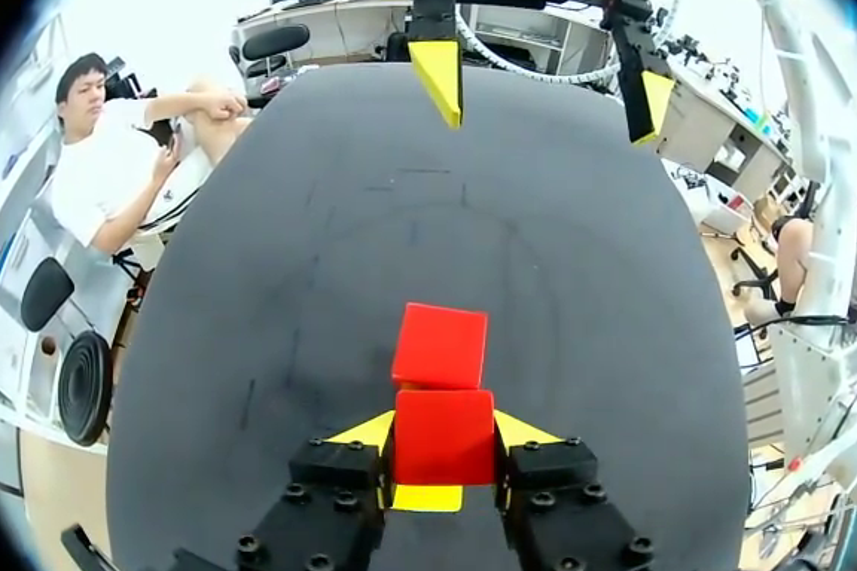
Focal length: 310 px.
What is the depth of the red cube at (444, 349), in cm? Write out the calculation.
True span ≈ 3.1 cm
Edge pixels: (398, 343), (482, 354)
Apparent span = √((482 − 398)² + (354 − 343)²) = 85 px
Depth = focal length × true span ÷ apparent span = 310 × 3.1 ÷ 85 = 11.3 cm
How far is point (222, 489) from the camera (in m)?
0.162
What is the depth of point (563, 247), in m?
0.290
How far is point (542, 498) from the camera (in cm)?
6.3
